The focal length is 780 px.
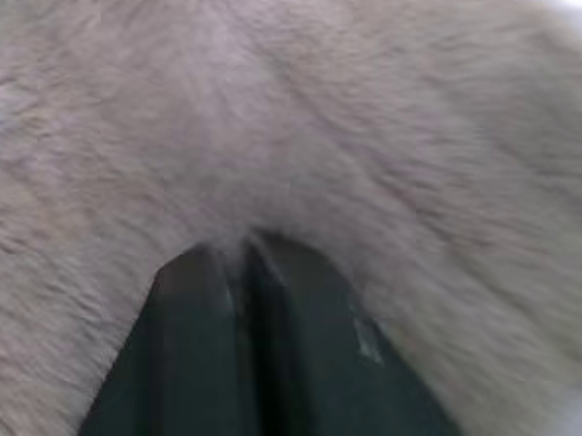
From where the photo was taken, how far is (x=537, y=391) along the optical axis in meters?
0.082

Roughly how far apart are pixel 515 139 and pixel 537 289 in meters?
0.017

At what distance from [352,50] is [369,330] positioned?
42mm

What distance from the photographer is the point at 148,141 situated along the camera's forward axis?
0.098 metres

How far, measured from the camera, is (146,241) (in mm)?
91

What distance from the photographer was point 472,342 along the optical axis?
3.31 inches

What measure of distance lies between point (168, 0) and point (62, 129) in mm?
25

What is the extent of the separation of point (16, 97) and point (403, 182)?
5.2 centimetres

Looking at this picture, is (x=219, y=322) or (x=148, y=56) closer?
(x=219, y=322)

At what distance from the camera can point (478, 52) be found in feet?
0.319

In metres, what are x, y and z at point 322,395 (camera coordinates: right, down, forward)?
(0.002, 0.015, 0.065)

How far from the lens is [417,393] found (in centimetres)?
6.9

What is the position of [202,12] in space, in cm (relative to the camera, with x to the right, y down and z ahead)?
(-1.2, -2.8, 10.7)

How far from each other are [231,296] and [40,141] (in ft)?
0.124

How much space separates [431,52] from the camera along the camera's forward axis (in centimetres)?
9.8

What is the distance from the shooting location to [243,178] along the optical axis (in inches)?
3.77

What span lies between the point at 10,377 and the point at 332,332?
0.110 ft

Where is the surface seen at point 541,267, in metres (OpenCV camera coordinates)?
(0.026, 0.005, 0.086)

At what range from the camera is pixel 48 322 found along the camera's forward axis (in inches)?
3.25

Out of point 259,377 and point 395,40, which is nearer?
point 259,377

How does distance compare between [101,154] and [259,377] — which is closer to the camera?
[259,377]
